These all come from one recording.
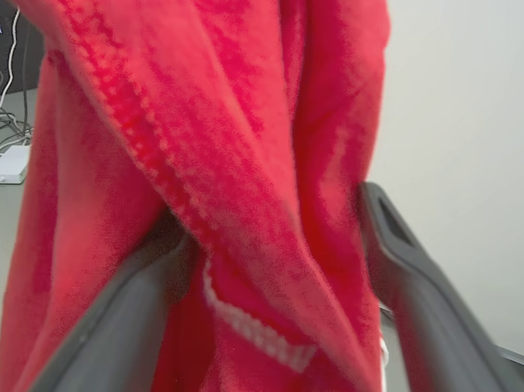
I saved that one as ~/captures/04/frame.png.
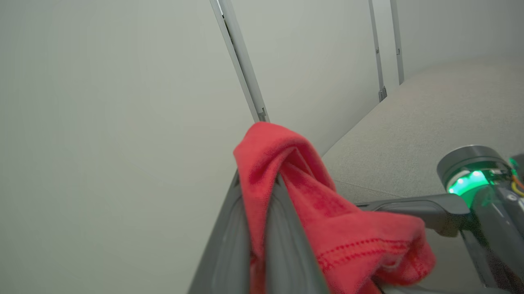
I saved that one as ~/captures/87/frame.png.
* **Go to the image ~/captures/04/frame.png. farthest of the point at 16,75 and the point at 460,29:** The point at 16,75.
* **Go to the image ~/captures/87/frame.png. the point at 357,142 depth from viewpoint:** 61 cm.
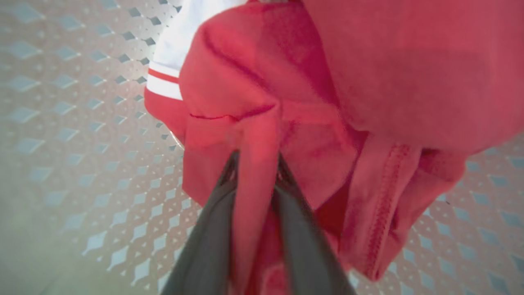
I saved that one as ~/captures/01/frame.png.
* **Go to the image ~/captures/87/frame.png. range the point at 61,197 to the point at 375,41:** 175 cm.
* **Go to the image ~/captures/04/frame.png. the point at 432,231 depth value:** 64 cm.
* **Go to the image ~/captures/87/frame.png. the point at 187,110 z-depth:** 61 cm.
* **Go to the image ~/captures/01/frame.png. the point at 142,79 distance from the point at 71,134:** 6 cm.
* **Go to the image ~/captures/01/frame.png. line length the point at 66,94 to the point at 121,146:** 4 cm.
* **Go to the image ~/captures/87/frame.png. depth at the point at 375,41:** 136 cm.
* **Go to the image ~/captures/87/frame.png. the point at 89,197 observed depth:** 47 cm.
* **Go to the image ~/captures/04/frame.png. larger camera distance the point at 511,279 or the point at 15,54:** The point at 15,54.
